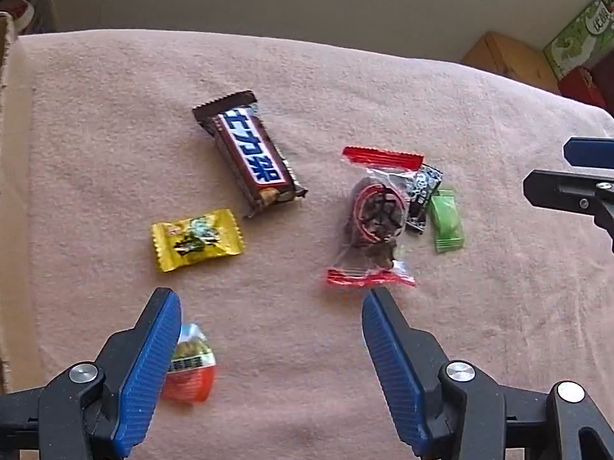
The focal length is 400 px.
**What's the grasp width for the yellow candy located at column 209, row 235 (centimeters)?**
2.3 centimeters

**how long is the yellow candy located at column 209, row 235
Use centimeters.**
4.7 centimeters

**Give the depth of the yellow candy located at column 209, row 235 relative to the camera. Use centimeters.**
20.9 centimeters

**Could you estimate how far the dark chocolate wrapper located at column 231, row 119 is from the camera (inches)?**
8.8 inches

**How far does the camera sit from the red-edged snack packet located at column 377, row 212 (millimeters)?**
214 millimeters

